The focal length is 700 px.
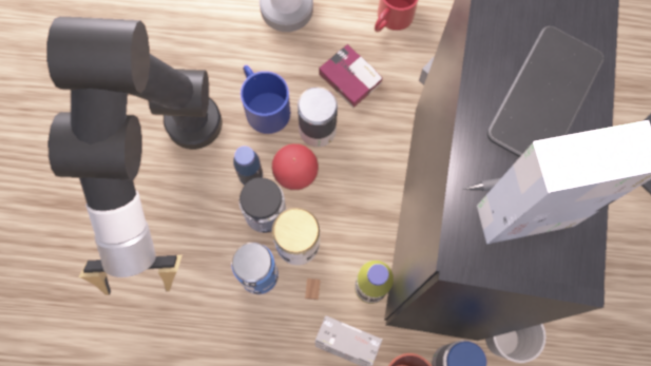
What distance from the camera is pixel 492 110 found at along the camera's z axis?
681 millimetres

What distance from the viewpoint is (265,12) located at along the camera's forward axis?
126.9cm

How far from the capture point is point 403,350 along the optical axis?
1142mm

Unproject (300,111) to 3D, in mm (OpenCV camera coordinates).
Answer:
(-41, -116, 1125)

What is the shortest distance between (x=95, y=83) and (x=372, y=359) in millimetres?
529

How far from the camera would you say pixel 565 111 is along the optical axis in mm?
673

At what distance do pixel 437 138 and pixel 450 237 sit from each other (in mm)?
196

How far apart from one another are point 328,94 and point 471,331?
43.4 centimetres

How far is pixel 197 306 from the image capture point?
3.804 ft

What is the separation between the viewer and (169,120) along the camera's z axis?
121.0cm

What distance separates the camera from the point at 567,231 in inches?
25.52

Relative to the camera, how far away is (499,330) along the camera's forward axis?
0.946 metres

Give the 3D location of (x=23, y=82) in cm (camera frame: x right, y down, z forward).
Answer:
(-53.3, -17.8, 126.4)

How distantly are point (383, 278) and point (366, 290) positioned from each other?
0.045m

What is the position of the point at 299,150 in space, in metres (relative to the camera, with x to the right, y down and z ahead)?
(-0.043, -0.054, 1.162)

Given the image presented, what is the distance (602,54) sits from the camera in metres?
0.700
